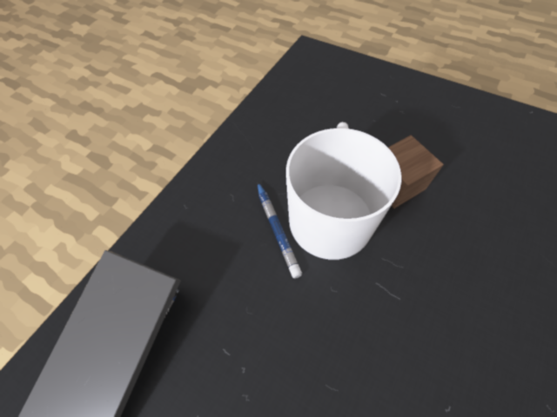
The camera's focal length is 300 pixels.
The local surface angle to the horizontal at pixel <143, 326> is 13 deg.
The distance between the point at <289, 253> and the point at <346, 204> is 8.3 cm.
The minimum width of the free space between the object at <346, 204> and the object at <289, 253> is 0.8 cm.
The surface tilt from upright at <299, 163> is 1 deg.
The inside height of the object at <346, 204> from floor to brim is 8.3 cm.
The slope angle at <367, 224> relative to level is 89 deg.
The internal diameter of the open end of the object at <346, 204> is 8.5 cm.
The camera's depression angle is 61 deg.
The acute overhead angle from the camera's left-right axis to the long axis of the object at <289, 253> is 69 deg.
